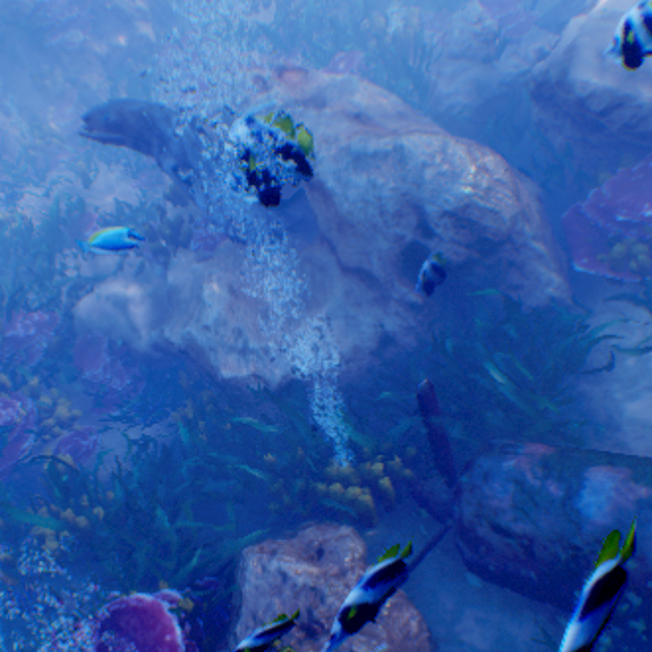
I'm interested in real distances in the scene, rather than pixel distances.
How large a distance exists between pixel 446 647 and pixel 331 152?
5.88 m

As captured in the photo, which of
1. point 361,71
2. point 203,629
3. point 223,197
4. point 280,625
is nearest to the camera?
point 280,625

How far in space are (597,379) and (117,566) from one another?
580 cm

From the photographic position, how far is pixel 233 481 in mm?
7644

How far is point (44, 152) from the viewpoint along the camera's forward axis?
41.8 feet

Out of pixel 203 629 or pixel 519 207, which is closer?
pixel 203 629

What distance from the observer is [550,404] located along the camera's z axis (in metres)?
6.71

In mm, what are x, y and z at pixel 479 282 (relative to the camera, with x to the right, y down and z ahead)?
(1867, -464, 8424)

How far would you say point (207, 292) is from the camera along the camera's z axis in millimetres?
8706

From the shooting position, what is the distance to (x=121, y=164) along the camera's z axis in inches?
505

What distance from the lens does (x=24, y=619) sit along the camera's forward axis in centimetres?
629

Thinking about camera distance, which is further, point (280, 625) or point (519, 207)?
point (519, 207)

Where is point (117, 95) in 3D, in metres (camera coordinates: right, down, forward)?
(-4.43, -4.68, 13.67)

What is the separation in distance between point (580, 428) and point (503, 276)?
2.17 metres

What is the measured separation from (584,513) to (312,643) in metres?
2.45

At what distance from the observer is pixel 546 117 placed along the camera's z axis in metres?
9.72

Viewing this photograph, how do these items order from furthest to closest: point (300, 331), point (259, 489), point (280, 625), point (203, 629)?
point (300, 331)
point (259, 489)
point (203, 629)
point (280, 625)

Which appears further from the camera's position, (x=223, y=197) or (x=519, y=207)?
(x=223, y=197)

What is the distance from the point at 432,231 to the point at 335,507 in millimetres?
3421

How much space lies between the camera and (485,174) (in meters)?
7.97

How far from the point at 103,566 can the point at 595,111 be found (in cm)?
805

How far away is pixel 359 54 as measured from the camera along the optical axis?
1271 centimetres

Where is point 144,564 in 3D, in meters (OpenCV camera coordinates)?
(-1.96, 2.57, 6.30)
